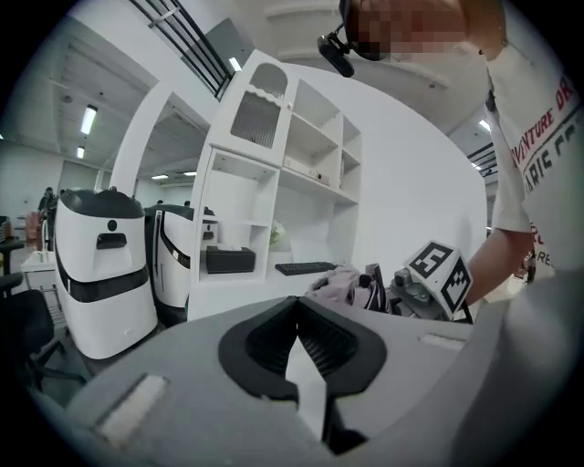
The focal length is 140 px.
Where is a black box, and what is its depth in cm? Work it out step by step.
Pixel: (228, 259)
Endpoints: (205, 260), (255, 260)
Size in the image = 255 - 205 = 50 px
Physical size ≈ 21.5 cm
Distance = focal length * physical size / size in the image = 140 * 21.5 / 50 = 60.2 cm
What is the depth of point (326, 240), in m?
1.184
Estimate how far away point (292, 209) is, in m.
1.003
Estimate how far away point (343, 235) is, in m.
1.054
